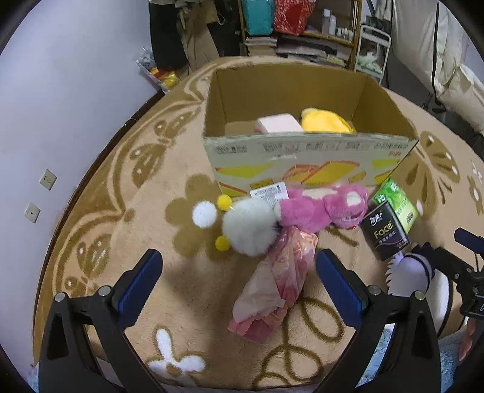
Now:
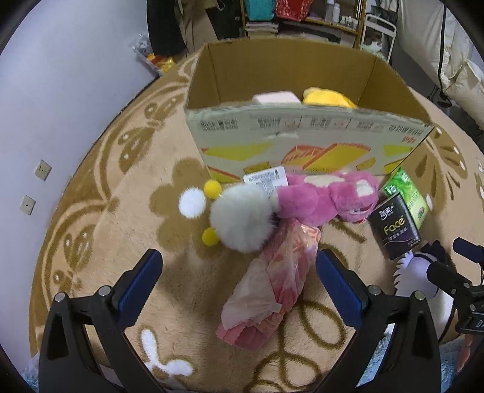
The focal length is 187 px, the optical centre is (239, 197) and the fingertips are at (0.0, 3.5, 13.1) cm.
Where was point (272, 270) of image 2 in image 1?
[276, 271]
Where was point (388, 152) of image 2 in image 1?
[376, 165]
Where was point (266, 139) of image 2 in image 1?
[269, 160]
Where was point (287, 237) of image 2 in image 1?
[288, 242]
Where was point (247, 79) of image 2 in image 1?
[251, 103]
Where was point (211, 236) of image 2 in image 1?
[223, 243]
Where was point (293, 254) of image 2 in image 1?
[294, 257]
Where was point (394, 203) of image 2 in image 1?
[382, 210]
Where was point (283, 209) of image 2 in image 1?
[285, 218]
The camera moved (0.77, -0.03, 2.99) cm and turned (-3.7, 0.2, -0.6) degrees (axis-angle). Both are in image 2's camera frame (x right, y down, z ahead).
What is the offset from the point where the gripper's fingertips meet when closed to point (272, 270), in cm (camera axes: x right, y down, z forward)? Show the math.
Match in image 1: (276, 271)
Lens distortion: small
Corrected for the turn = (276, 271) rotated by (3.7, -0.2, 0.6) degrees = (274, 258)
Parallax in y = 258 − 270 = -12 px
Pixels from centre = 258 − 197 = 61 px
Depth = (focal length × move down − pixels from centre × move ahead) / parallax = (187 × (-0.03) − 61 × 2.99) / (-12) = (-5.61 − 182.39) / (-12) = -188 / (-12) = 15.7 cm
Right of the camera ≈ 2.9 cm
Down from the camera ≈ 6.6 cm
From the fingertips = (right, down, depth) − fingertips = (2.9, 6.6, 15.7) − (0.0, 3.5, 13.1) = (2.9, 3.1, 2.6) cm
Between the fingers? no
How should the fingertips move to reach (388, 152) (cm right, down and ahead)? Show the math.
Match in image 1: (376, 165)
Lens distortion: too large to triangulate
Depth ≈ 15.1 cm
Right of the camera ≈ 16.2 cm
Down from the camera ≈ -4.9 cm
From the fingertips = (right, down, depth) − fingertips = (16.2, -4.9, 15.1) − (0.0, 3.5, 13.1) = (16.2, -8.4, 2.0) cm
Between the fingers? no
